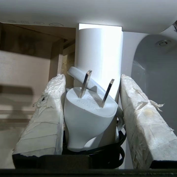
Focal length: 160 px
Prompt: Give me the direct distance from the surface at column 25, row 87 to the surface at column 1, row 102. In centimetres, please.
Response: 12.1 cm

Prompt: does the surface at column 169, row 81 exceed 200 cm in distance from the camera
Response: no

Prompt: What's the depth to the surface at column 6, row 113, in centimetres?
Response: 70.1 cm

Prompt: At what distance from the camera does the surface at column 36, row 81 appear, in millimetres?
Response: 779 mm

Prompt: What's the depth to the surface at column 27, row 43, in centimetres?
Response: 75.6 cm

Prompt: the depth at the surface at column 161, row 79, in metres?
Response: 1.121 m

